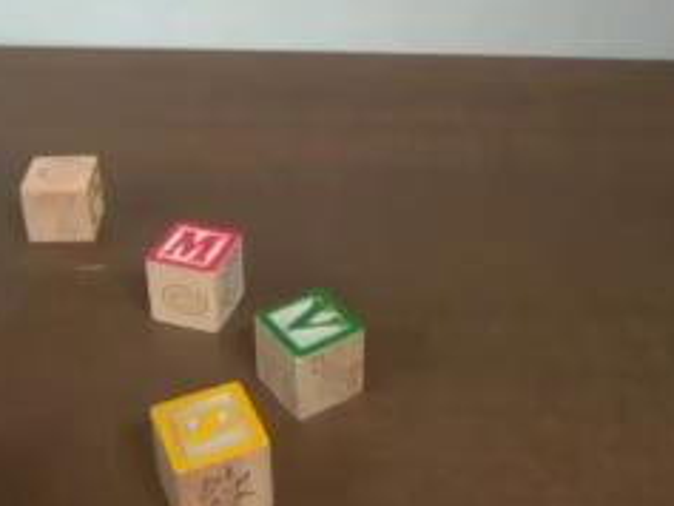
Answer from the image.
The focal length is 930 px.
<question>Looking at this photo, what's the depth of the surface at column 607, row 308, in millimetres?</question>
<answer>It's about 398 millimetres away.</answer>
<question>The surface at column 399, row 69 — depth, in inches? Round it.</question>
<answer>I'd say 23 inches.</answer>
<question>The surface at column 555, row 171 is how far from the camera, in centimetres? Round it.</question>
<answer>Approximately 49 centimetres.</answer>
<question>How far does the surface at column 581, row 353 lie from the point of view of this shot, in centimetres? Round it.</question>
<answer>It's 37 centimetres away.</answer>
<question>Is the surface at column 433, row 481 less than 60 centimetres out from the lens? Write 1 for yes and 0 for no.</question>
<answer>1</answer>
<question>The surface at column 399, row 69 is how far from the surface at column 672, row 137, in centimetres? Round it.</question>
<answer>About 18 centimetres.</answer>
